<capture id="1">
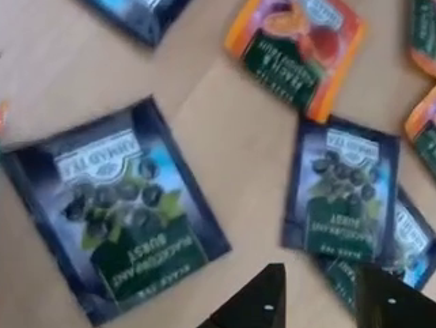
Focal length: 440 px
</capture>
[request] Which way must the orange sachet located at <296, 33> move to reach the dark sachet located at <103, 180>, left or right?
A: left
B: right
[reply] A
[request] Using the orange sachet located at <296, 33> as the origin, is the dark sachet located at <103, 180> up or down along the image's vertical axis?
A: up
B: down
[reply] B
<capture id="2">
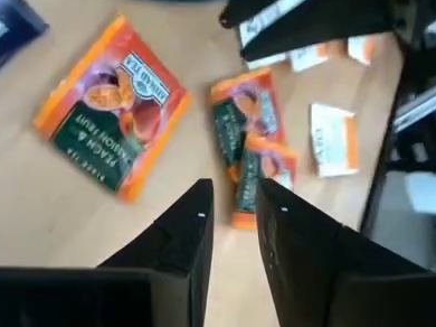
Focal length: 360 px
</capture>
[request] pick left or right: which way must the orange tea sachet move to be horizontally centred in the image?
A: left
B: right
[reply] B
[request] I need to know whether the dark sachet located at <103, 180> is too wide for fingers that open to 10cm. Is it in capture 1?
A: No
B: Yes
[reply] A
